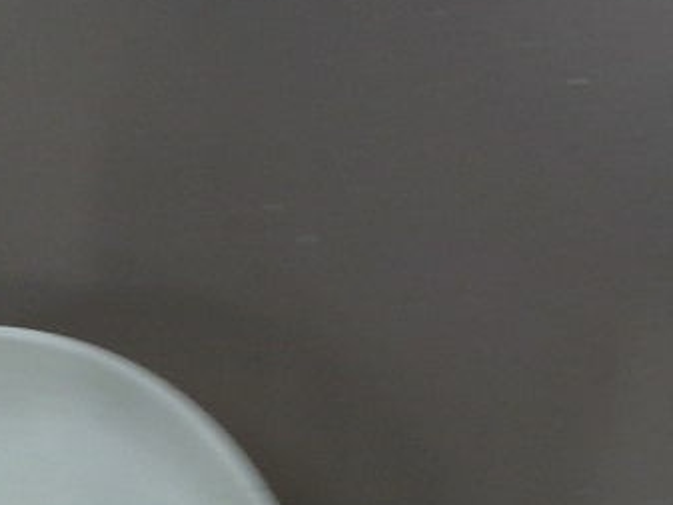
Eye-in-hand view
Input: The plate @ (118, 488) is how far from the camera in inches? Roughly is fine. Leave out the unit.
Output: 11
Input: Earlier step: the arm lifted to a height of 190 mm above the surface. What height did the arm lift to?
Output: 190 mm
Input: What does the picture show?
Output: A pale, round-edged object like a plate or bowl is partly visible at the bottom left on a plain dark grey-brown surface.
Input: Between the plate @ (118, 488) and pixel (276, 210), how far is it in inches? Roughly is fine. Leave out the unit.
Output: 4
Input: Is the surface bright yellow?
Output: No, the surface is a dark grey-brown.
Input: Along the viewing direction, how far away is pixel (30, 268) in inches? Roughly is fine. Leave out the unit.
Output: 11
